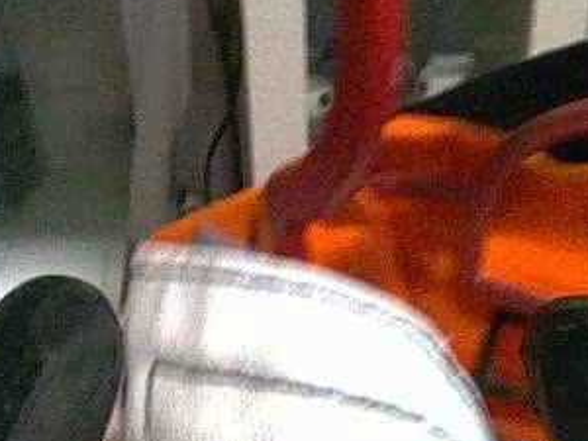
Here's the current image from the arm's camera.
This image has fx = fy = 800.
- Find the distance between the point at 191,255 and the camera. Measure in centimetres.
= 11.5
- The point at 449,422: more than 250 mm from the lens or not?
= No
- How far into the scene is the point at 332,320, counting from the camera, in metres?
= 0.108
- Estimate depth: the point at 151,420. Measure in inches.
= 4.0
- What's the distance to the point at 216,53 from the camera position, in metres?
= 0.854
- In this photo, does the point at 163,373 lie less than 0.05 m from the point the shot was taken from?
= No
